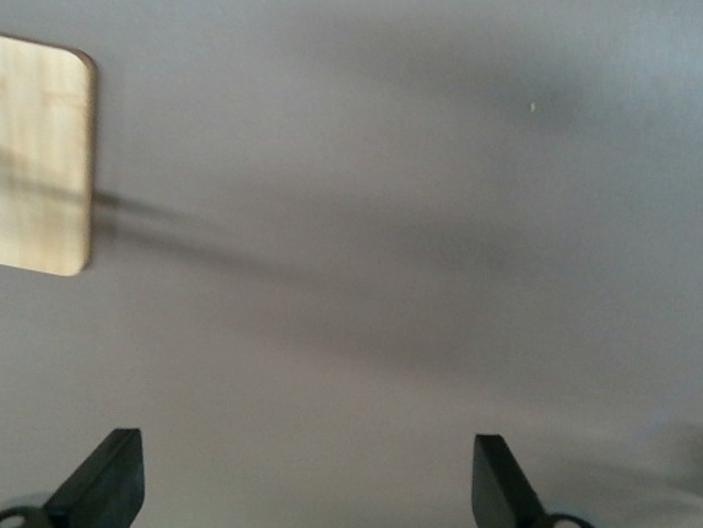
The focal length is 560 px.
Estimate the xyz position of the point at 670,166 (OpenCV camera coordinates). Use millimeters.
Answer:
(219, -67, 385)

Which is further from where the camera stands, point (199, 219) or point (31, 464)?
point (31, 464)

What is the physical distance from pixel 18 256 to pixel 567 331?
1.361ft

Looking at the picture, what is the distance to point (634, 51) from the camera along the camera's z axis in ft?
1.149

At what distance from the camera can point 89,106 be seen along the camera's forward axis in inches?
13.82

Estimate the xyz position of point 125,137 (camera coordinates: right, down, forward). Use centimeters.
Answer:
(-15.0, -8.4, 36.8)

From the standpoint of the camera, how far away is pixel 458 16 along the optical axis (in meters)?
0.339

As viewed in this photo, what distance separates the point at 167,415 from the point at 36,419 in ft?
0.367

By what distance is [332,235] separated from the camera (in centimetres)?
40.3

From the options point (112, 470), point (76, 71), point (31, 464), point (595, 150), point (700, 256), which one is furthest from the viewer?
point (31, 464)

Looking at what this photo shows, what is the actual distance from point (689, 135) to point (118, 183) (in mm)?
388

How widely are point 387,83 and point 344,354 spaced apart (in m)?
0.211

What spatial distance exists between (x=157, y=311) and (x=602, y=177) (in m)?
0.338

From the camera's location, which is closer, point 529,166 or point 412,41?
point 412,41

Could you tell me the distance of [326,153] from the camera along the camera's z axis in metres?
0.375

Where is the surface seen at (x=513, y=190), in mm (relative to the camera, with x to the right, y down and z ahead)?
(113, -51, 390)

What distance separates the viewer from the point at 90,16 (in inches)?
13.15

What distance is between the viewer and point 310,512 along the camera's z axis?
52.8 centimetres

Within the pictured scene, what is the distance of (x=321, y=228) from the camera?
400mm

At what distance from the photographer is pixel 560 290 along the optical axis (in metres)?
0.427

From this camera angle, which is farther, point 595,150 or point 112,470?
point 595,150

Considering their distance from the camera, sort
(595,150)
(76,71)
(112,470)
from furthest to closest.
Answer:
(595,150), (76,71), (112,470)

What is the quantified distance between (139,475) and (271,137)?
10.15 inches
